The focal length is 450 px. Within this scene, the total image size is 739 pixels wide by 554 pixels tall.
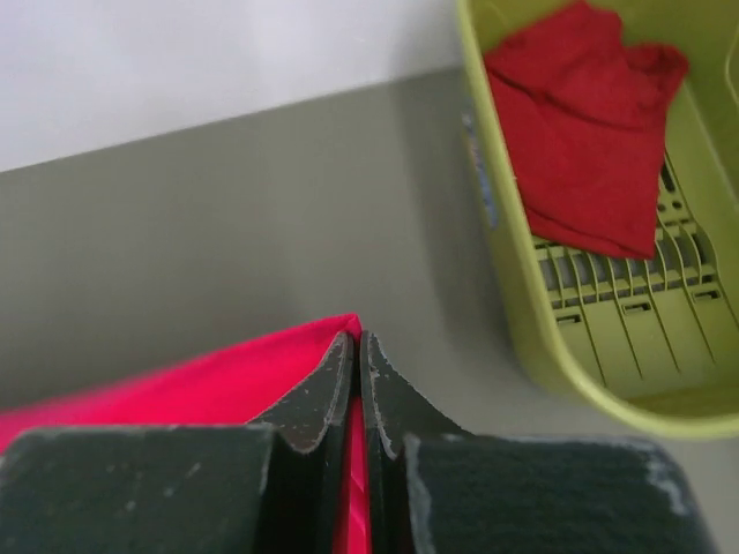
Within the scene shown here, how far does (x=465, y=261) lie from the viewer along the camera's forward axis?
440 mm

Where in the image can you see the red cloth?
(196, 381)

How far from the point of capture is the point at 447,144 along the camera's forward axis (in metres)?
0.475

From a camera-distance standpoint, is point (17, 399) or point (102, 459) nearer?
point (102, 459)

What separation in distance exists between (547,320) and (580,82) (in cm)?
27.3

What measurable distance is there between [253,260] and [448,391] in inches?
8.94

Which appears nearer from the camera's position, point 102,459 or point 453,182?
point 102,459

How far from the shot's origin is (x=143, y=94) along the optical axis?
17.73 inches

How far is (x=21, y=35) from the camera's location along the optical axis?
366 mm

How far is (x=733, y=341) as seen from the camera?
1.298 feet

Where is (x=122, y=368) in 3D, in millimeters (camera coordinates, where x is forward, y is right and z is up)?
(430, -236, -84)

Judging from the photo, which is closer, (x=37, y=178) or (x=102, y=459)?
(x=102, y=459)

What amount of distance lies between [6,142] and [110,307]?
0.698 feet

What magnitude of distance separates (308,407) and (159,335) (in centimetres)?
40.0

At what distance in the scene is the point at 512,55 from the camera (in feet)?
1.343

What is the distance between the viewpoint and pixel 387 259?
445mm

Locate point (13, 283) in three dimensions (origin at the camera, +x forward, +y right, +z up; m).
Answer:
(0.460, -0.366, -0.003)

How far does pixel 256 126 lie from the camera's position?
49.6 centimetres
